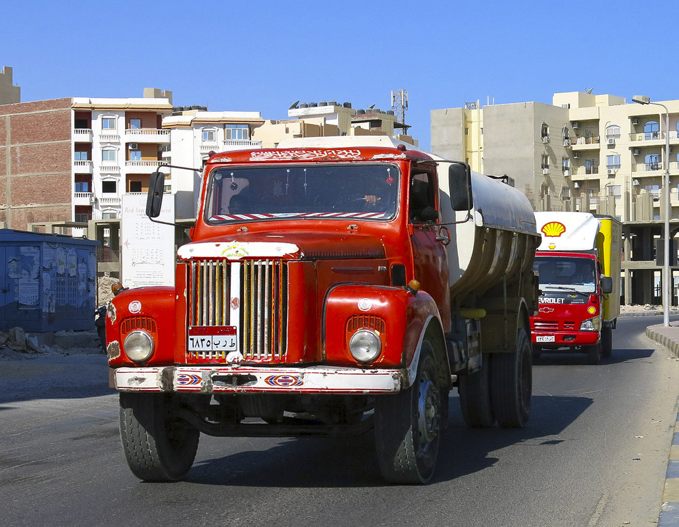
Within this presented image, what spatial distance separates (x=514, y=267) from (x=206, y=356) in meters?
5.50

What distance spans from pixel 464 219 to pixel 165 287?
3.03 meters

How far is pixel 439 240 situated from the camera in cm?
897

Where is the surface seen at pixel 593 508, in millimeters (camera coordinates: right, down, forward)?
(1719, 1656, 7059)

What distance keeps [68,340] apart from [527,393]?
57.7ft

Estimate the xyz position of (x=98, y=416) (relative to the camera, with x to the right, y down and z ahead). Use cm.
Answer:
(-297, 188, 1282)

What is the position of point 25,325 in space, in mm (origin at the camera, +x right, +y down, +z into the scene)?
(-7965, 1563, 26469)

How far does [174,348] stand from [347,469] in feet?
6.72

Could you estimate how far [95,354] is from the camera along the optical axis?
24141mm

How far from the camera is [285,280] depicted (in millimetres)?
7047

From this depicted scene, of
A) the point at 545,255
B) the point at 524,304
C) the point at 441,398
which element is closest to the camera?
the point at 441,398

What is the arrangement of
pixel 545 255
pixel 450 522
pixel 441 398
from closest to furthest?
pixel 450 522, pixel 441 398, pixel 545 255

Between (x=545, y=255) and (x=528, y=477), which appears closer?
(x=528, y=477)

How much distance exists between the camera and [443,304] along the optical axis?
29.2 feet

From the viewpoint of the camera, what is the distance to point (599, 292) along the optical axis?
21328 mm

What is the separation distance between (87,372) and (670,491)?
14008 mm

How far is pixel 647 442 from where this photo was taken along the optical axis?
33.6 ft

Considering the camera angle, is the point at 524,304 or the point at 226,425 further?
the point at 524,304

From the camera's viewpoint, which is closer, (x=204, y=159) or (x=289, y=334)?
(x=289, y=334)

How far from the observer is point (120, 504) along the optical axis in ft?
23.2

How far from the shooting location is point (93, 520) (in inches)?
258

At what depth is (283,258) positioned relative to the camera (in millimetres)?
7062

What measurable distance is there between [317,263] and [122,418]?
190 cm
